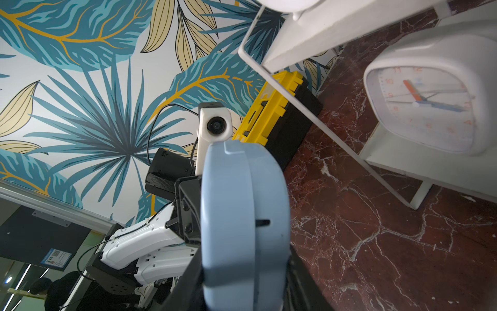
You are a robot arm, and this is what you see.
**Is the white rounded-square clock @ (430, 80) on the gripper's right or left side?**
Right

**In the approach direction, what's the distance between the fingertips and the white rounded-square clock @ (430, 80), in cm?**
8.3 cm

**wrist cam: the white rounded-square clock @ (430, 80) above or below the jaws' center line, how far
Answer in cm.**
Up 7.5 cm

